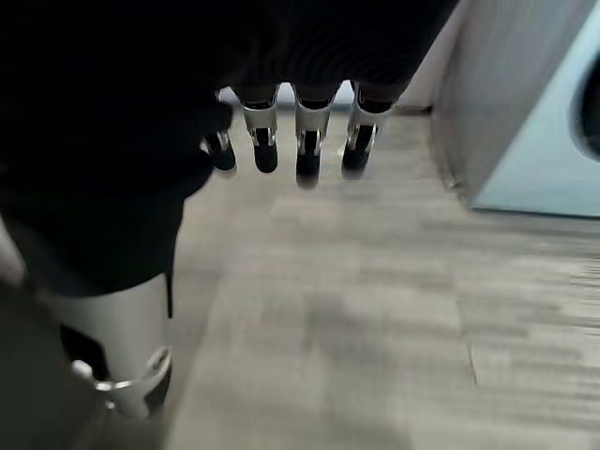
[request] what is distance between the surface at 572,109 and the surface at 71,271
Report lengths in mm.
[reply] About 857 mm, straight-line.
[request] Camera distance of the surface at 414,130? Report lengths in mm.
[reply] Approximately 1114 mm.
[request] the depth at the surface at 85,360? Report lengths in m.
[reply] Close to 0.177 m.
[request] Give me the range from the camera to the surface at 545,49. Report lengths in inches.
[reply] That's 22.2 in.
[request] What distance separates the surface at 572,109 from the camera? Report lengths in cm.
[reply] 58.9 cm or so.
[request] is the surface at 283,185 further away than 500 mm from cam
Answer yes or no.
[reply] Yes
